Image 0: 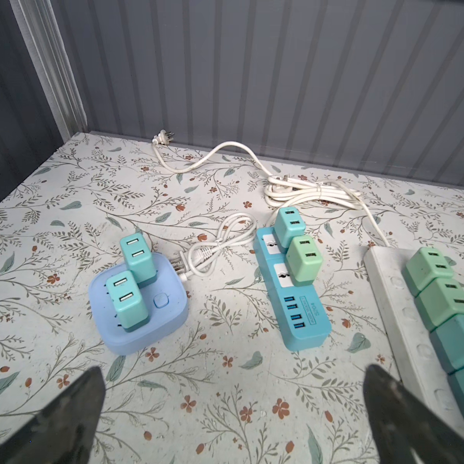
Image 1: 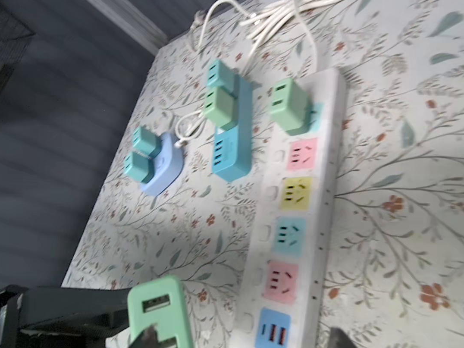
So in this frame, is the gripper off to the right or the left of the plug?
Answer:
right
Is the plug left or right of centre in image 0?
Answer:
left
